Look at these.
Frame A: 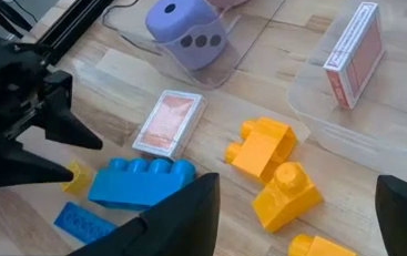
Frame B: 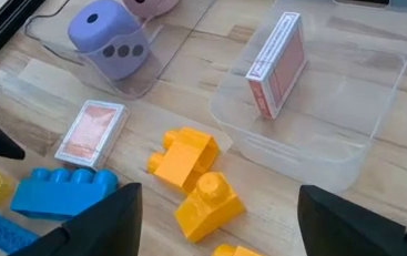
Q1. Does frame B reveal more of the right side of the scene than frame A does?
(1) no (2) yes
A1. (2)

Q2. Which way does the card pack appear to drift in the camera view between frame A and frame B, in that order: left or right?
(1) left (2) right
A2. (1)

